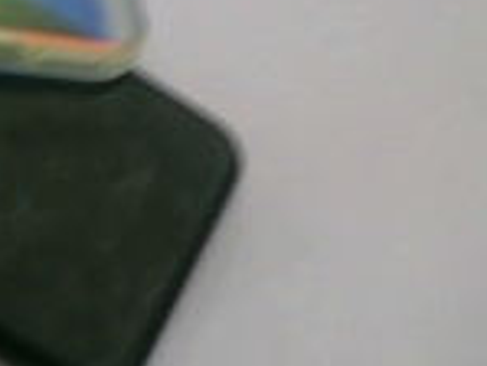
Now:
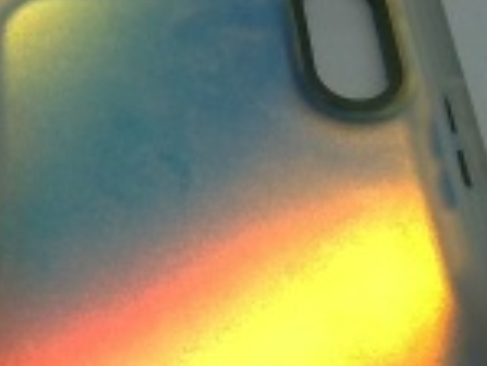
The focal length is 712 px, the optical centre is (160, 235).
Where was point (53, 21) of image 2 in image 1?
out of view
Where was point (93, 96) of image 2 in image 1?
out of view
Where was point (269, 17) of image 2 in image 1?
out of view
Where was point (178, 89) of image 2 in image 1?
out of view
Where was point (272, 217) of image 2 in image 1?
out of view
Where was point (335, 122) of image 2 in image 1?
out of view
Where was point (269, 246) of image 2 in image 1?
out of view
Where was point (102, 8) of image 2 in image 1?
out of view
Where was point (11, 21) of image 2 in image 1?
out of view
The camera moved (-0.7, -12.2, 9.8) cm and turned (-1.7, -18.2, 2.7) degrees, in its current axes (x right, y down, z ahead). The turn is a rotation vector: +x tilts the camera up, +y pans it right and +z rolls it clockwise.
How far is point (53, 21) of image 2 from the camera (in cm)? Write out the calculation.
Same point in image 1: out of view, so can't triangulate
Depth by eye ≈ 9.4 cm
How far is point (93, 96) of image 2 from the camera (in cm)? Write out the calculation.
Same point in image 1: out of view, so can't triangulate
Depth by eye ≈ 9.1 cm
